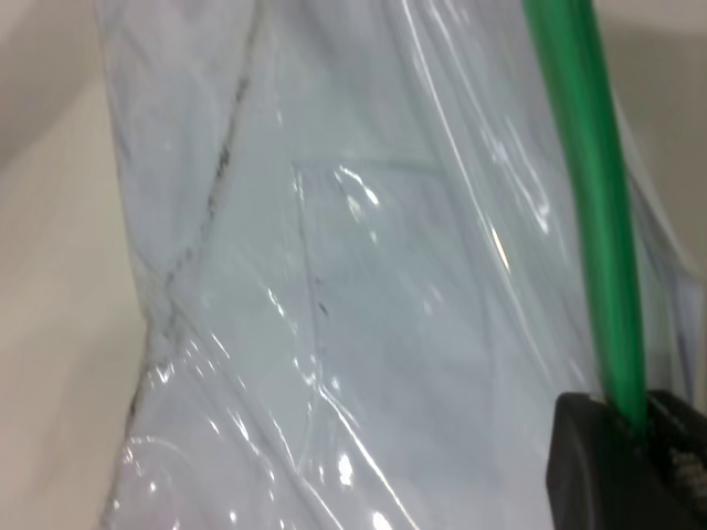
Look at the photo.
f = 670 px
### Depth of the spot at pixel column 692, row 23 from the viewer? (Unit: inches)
6.9 inches

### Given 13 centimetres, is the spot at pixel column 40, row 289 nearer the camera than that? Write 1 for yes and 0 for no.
0

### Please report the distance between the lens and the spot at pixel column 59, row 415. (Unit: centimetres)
29.5 centimetres

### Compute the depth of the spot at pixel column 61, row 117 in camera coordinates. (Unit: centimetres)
34.5 centimetres

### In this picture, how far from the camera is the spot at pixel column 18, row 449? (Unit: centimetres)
30.7 centimetres

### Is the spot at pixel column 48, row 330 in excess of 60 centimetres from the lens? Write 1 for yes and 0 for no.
0

